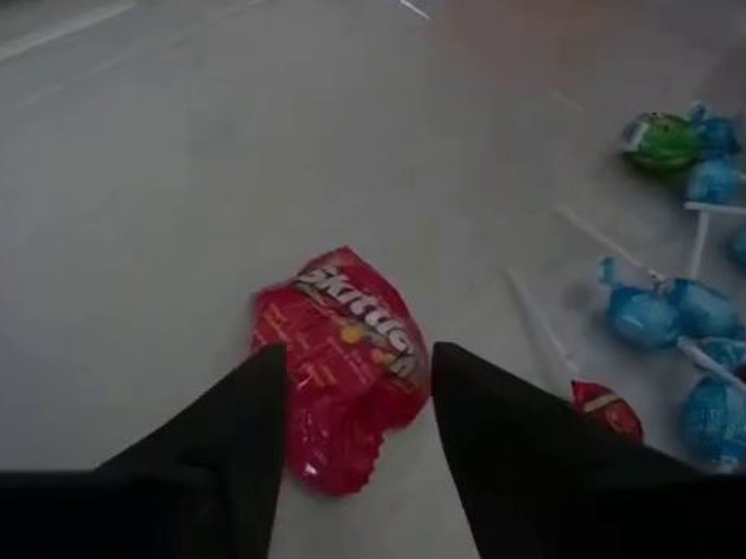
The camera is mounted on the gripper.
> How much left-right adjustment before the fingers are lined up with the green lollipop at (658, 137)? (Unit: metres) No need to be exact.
Just about 0.15m to the right.
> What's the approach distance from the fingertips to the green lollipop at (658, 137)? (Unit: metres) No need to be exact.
Looks like 0.16m.
